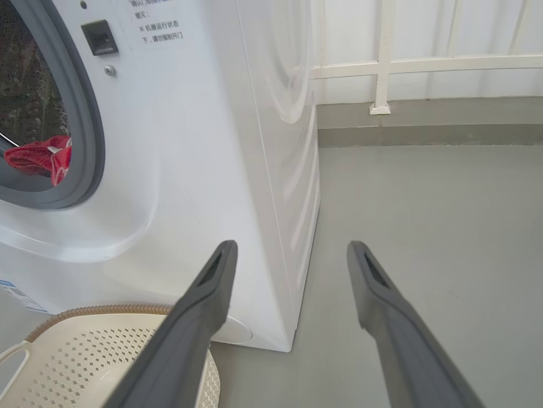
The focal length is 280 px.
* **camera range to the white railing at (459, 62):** 0.76 m.
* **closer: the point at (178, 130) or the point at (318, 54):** The point at (178, 130).
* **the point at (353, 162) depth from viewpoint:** 0.82 m.
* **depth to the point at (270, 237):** 0.28 m.
